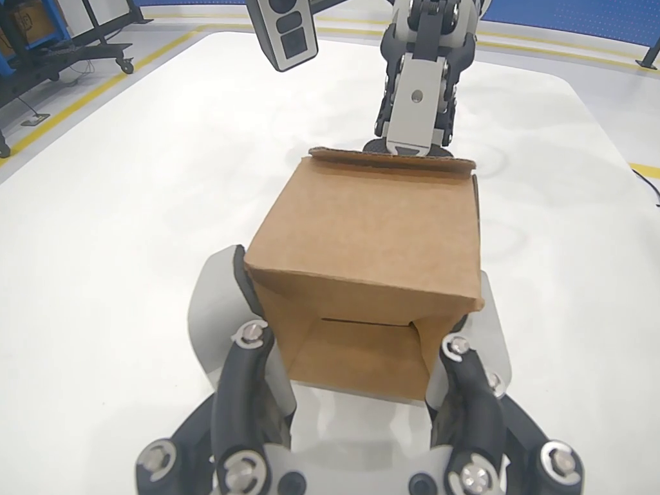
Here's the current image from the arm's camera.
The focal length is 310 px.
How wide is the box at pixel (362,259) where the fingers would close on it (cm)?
around 7.6 centimetres
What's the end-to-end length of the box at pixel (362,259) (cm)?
around 10.9 centimetres
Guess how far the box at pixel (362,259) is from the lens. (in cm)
around 10.4 centimetres
